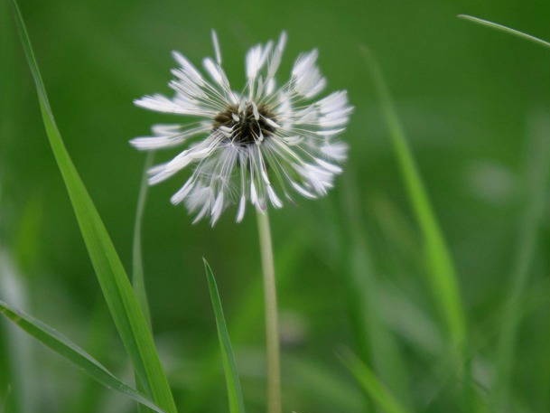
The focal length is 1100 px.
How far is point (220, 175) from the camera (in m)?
0.193
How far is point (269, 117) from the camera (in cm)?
19.7
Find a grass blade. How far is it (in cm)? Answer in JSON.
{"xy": [526, 244], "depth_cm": 24.0}
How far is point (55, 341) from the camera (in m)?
0.169
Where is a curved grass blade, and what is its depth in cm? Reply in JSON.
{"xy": [424, 219], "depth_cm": 24.3}
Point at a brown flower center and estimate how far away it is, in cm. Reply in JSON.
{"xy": [247, 123], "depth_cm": 19.3}
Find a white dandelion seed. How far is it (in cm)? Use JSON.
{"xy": [249, 133], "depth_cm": 19.3}
